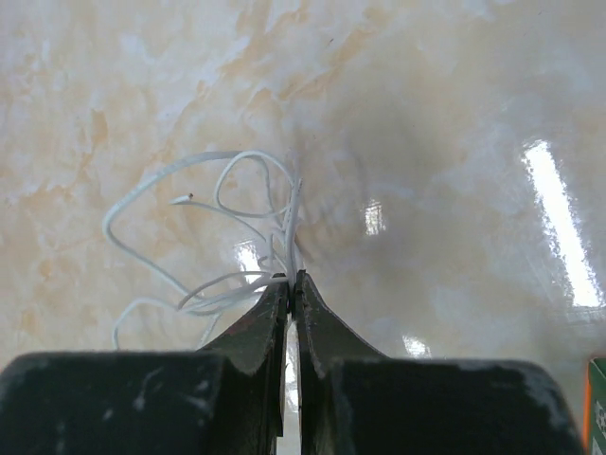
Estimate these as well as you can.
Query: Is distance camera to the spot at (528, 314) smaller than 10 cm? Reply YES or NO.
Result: NO
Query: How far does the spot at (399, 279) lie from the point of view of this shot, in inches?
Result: 6.6 in
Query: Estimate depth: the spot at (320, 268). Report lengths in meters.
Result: 0.181 m
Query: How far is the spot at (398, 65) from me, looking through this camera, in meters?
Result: 0.157 m
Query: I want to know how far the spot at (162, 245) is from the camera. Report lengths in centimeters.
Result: 21.6 cm
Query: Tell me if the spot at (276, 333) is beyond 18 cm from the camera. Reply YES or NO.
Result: NO
